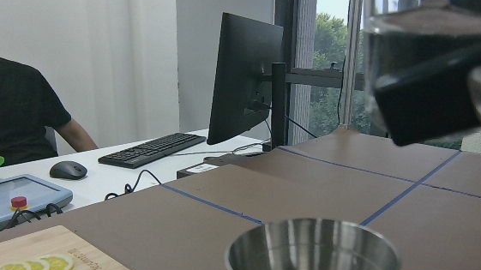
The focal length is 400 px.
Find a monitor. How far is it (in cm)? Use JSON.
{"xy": [250, 44], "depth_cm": 107.5}
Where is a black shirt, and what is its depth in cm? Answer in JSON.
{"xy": [31, 106], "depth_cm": 148.8}
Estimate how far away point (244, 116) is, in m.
1.16
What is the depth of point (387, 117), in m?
0.12
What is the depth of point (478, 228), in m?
0.68
